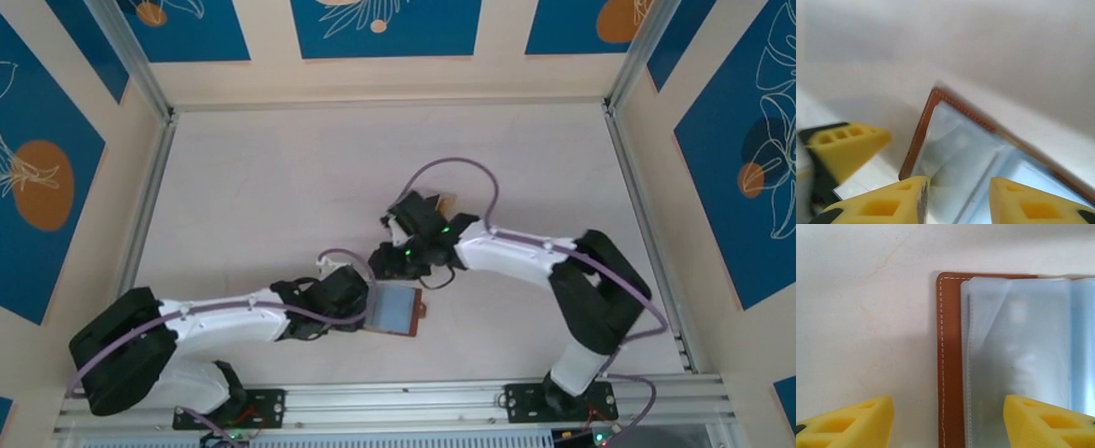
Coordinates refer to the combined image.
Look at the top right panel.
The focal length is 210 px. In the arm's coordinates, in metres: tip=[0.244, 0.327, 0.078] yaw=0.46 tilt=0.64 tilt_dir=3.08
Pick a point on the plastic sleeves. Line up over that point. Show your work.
Plastic sleeves: at (962, 158)
Going straight down, the gripper lands at: (1007, 147)
Offset right in the picture ≈ -0.035 m
Offset up in the picture ≈ -0.017 m
Picture right, in the arm's axes = (cos(yaw), sin(yaw)) = (cos(0.46), sin(0.46)) = (0.896, 0.444)
Picture up, in the arm's axes = (-sin(yaw), cos(yaw)) = (-0.444, 0.896)
Move = offset right × picture right + offset up × picture up = -0.035 × (0.896, 0.444) + (-0.017) × (-0.444, 0.896) = (-0.024, -0.031) m
New position = tip + move = (0.244, 0.327) + (-0.024, -0.031) = (0.220, 0.296) m
Length of the move = √((-0.024)² + (-0.031)²) = 0.039 m
Already lined up (within 0.02 m)? 0.039 ≥ 0.02, so no
